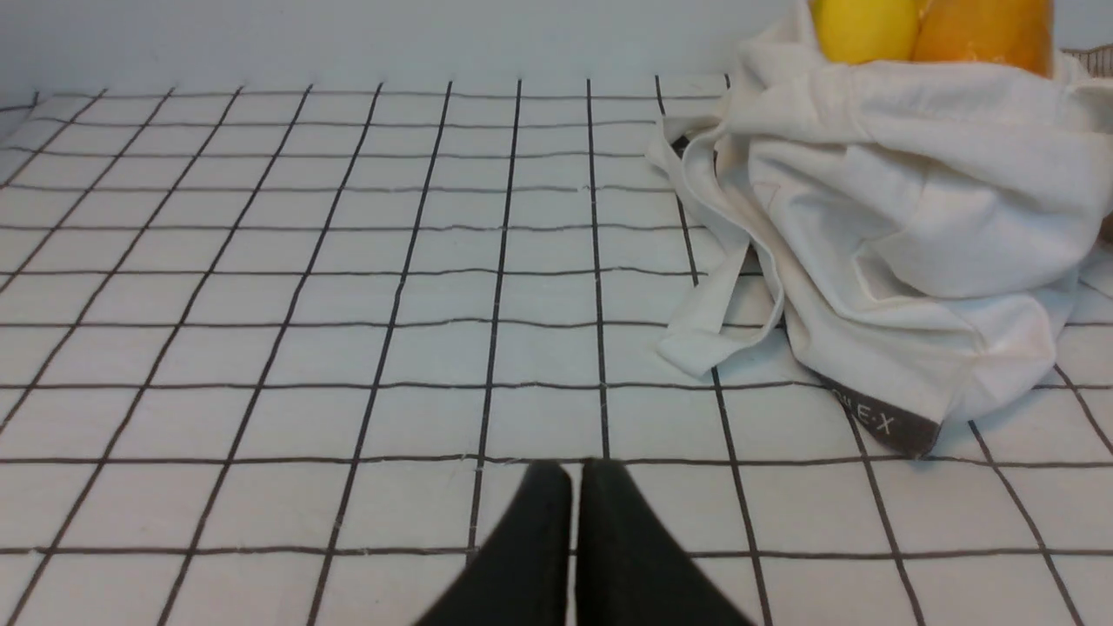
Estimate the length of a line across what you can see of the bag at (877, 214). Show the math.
Real size ≈ 21.5 cm
Opposite edges: (655, 132), (1077, 289)
Size in pixels = √((1077 − 655)² + (289 − 132)²) = 450 px
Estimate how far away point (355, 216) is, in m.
0.407
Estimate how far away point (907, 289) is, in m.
0.321
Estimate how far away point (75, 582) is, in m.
0.250
